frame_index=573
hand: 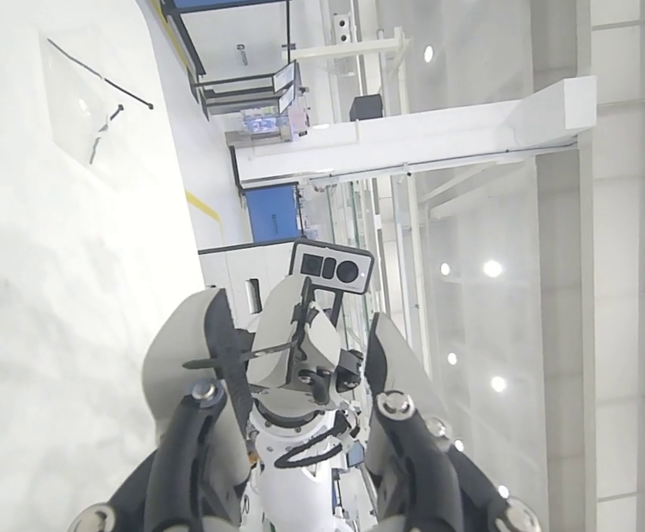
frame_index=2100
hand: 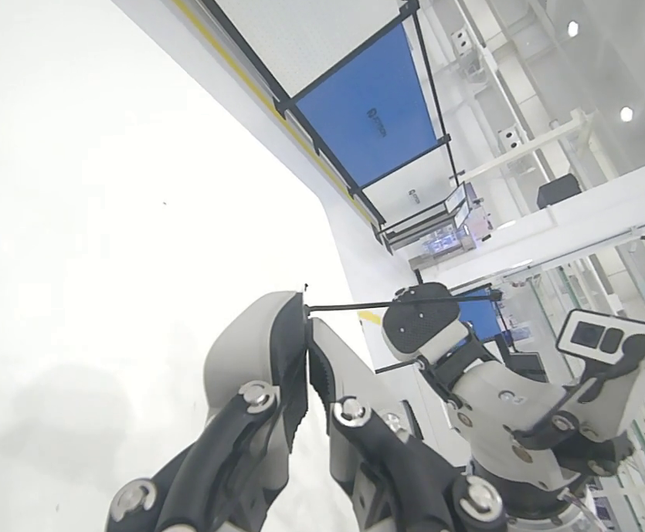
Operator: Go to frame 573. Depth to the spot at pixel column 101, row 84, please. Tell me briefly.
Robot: Looks like 14.7 in.
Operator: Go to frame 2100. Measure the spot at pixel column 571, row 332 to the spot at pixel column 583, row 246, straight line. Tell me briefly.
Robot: 125.3 in
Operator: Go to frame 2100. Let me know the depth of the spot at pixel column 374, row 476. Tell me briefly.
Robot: Depth: 2.8 in.
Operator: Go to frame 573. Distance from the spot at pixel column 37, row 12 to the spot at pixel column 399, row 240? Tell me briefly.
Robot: roughly 163.8 in
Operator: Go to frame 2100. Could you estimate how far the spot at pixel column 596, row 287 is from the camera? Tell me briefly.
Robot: The camera is 156.4 in from the spot at pixel column 596, row 287.
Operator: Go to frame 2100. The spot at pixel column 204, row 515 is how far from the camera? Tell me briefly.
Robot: Roughly 2.3 in from the viewpoint.
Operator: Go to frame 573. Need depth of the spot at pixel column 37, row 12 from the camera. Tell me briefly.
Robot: That's 11.0 in.
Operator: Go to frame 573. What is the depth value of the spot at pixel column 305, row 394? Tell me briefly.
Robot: It's roughly 8.7 in from the lens.
